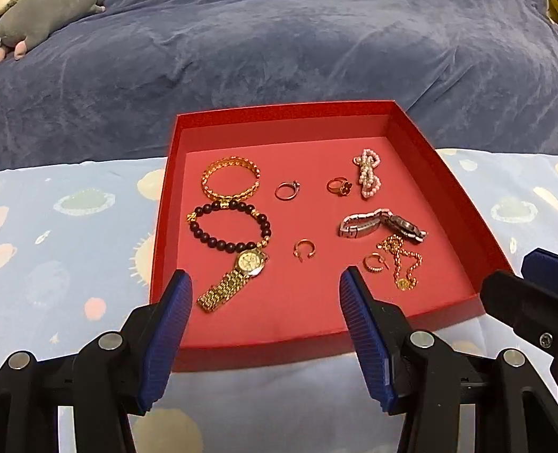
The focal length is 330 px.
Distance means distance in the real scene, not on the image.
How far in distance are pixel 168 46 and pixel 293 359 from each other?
0.74 meters

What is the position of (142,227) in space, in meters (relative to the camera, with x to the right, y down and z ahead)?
(-0.123, 0.003, 0.280)

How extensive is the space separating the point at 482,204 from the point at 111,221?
1.210 feet

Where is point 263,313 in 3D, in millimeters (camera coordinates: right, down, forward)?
(-11, 63, 231)

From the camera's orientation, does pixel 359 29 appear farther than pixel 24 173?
Yes

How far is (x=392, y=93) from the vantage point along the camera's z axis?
28.46 inches

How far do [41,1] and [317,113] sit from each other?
1003mm

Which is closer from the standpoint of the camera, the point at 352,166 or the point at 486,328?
the point at 486,328

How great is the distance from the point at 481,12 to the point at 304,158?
41.87 inches

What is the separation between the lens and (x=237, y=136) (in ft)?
1.13

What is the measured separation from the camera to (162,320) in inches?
3.61

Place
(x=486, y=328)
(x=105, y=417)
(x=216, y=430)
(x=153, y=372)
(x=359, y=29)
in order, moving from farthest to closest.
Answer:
(x=359, y=29) > (x=486, y=328) > (x=216, y=430) > (x=153, y=372) > (x=105, y=417)

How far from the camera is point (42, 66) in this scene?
64.3 cm

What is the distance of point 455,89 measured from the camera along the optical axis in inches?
28.19

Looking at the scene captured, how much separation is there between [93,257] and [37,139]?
778 millimetres

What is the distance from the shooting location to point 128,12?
792mm

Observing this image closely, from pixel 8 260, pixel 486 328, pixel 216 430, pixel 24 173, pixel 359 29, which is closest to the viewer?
pixel 216 430

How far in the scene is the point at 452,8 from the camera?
811 millimetres

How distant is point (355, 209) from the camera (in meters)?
0.29

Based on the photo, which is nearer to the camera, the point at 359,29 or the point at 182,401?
the point at 182,401

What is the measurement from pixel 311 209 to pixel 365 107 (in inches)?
5.46

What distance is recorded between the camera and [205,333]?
0.719ft

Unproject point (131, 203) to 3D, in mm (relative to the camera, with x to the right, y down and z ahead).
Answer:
(-143, -20, 299)
